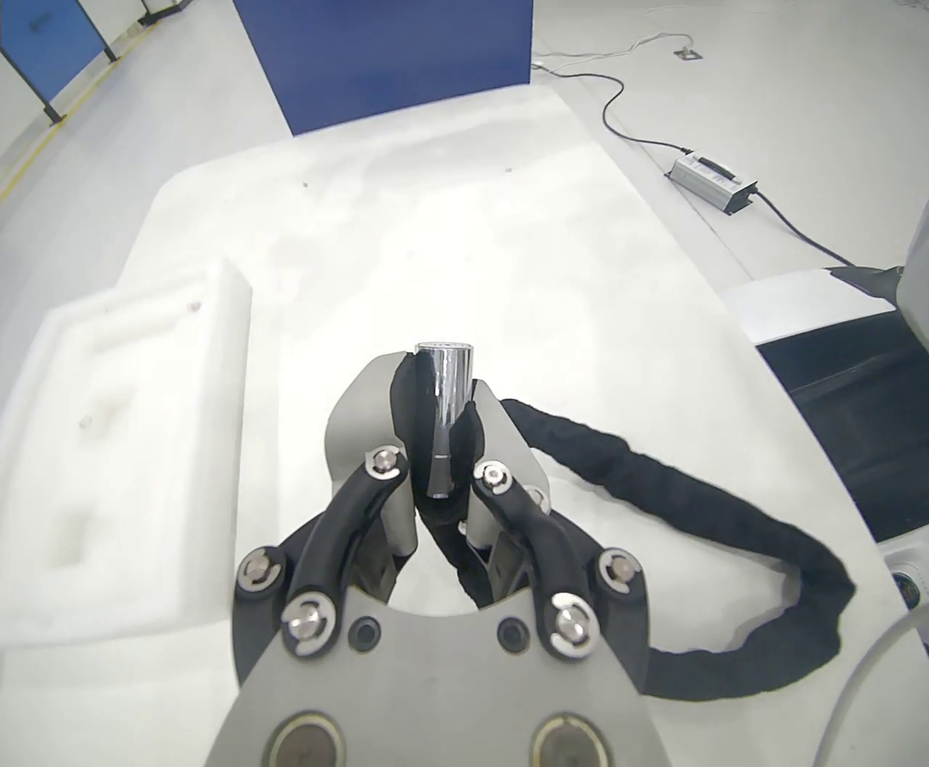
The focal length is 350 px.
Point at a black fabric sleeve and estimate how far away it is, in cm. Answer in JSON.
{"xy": [726, 523], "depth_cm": 19.5}
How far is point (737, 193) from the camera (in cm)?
109.7
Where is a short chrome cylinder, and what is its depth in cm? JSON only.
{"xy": [451, 393], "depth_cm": 11.5}
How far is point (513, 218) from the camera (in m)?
0.36
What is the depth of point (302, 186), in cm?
43.7
